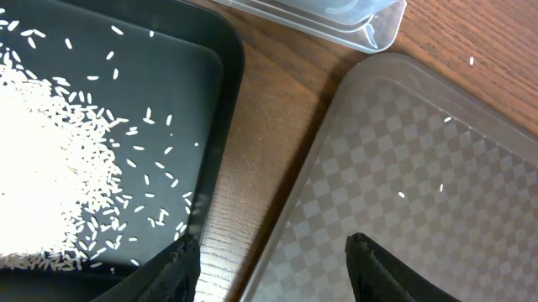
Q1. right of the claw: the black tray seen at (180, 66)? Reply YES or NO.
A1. NO

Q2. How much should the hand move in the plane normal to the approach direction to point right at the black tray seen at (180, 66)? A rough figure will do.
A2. left: 6 cm, then up: 4 cm

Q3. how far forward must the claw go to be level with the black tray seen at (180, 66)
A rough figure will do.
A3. 11 cm

